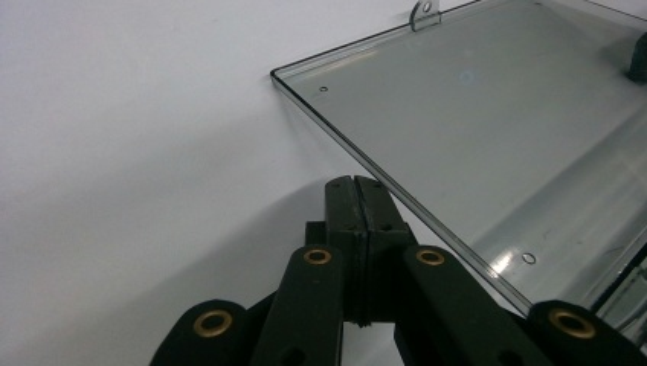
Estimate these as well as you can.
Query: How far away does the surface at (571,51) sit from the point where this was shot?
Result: Maybe 189 millimetres.
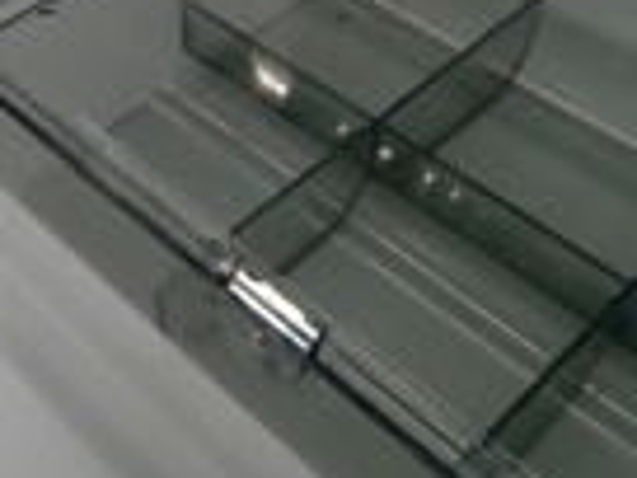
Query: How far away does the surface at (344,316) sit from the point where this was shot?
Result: Maybe 214 millimetres.
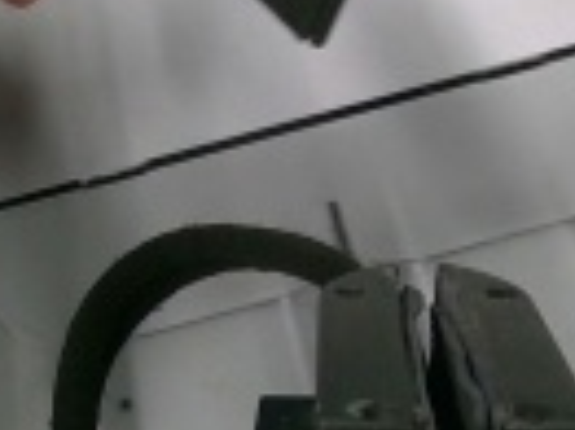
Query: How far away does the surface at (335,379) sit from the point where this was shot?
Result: Maybe 77 millimetres.
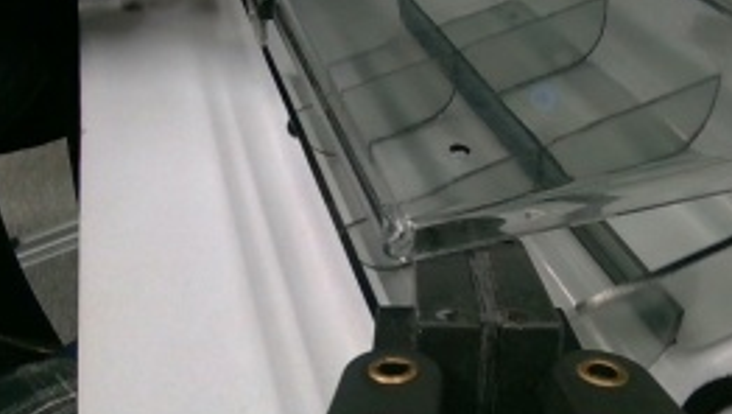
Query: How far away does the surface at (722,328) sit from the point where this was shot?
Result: Maybe 139 millimetres.
